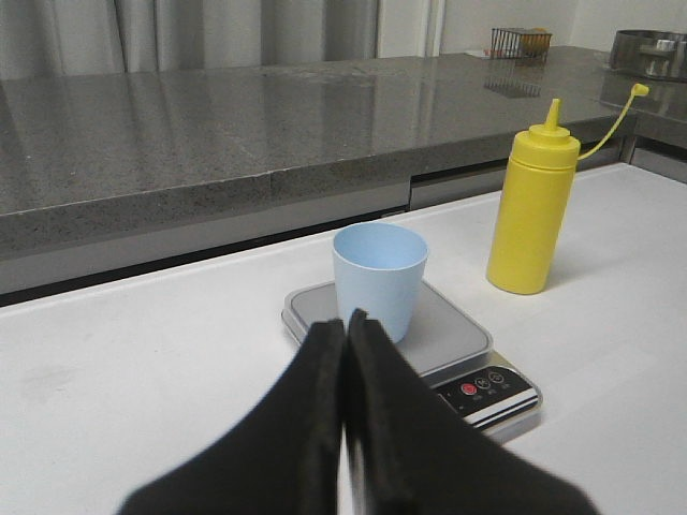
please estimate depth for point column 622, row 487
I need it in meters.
approximately 0.362 meters
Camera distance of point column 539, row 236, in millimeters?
approximately 530 millimeters
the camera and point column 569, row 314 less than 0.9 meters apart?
yes
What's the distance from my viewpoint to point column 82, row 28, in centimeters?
approximately 100.4 centimeters
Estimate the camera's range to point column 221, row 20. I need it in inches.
approximately 46.2 inches
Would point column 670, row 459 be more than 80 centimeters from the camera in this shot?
no
